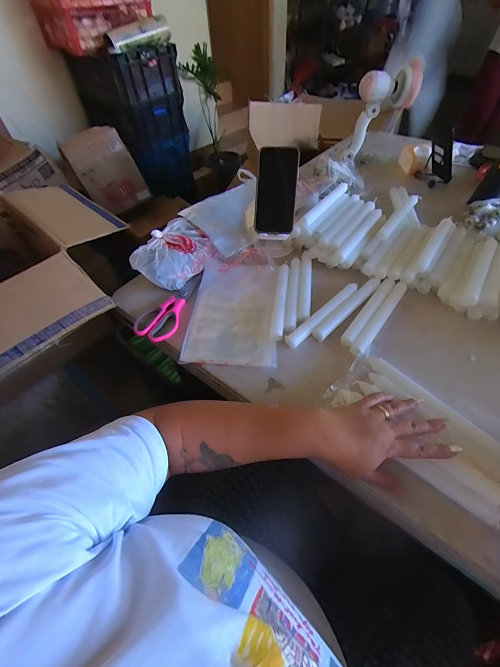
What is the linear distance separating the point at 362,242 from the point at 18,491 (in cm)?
64.6

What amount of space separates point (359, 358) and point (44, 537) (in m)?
0.411

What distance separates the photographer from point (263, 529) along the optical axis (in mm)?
443

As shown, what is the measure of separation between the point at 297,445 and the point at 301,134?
1422mm

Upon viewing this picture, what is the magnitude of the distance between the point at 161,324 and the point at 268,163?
0.376 m

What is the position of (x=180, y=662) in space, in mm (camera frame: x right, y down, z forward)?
(-37, 176, 154)

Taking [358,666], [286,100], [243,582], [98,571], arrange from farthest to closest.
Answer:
[286,100]
[358,666]
[243,582]
[98,571]

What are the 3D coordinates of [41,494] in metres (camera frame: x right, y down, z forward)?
(-0.148, 0.114, 0.204)

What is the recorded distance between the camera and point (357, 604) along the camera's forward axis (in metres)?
0.413

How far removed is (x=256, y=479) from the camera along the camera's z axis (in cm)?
51.7

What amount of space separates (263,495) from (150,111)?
2.094m

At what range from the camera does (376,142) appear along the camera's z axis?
0.970 meters

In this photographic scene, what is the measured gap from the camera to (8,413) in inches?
26.14

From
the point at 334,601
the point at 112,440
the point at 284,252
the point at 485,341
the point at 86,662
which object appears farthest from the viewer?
the point at 284,252

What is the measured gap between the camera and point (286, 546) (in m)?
0.436

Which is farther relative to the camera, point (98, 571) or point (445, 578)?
point (445, 578)

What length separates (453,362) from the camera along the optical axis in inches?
17.98

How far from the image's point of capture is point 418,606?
0.412 meters

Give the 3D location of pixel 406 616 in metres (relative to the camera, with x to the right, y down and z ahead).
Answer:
(0.220, 0.397, 0.404)

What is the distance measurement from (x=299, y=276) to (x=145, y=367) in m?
0.734

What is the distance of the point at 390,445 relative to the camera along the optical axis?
32.9 centimetres

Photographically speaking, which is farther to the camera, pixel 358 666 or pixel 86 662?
pixel 358 666
